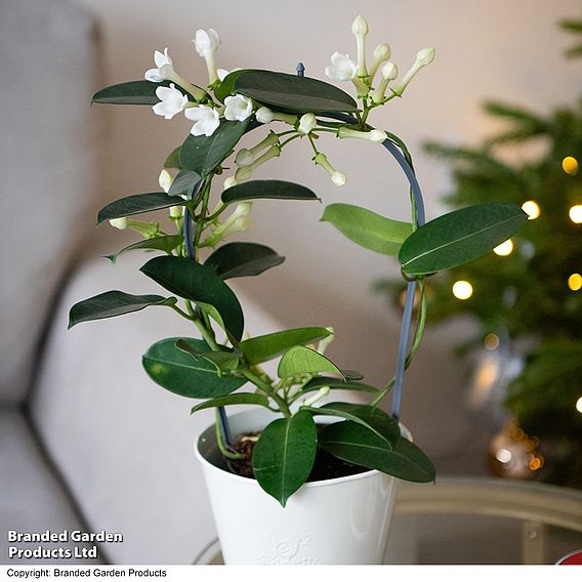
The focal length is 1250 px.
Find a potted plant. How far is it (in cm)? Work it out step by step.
Position in the image: (221, 365)
Edges: (213, 33), (312, 562)
Apparent size = √((312 - 213)² + (562 - 33)²) = 538 px
True size ≈ 34.4 cm
Depth = focal length × true size / apparent size = 1250 × 34.4 / 538 = 79.9 cm
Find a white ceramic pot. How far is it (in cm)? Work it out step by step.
Position in the image: (303, 517)
Edges: (207, 487), (385, 536)
Apparent size = √((385 - 207)² + (536 - 487)²) = 185 px
True size ≈ 12.0 cm
Depth = focal length × true size / apparent size = 1250 × 12.0 / 185 = 81.1 cm
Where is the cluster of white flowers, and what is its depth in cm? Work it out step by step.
Position in the image: (183, 98)
Edges: (158, 50), (227, 120)
Apparent size = √((227 - 158)² + (120 - 50)²) = 98 px
True size ≈ 5.8 cm
Depth = focal length × true size / apparent size = 1250 × 5.8 / 98 = 74.0 cm
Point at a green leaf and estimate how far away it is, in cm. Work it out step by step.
Position in the image: (459, 237)
Edges: (400, 261), (523, 211)
Apparent size = √((523 - 400)² + (261 - 211)²) = 133 px
True size ≈ 8.1 cm
Depth = focal length × true size / apparent size = 1250 × 8.1 / 133 = 76.1 cm
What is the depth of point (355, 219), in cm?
84.2
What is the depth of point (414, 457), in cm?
80.8
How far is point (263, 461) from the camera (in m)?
0.776
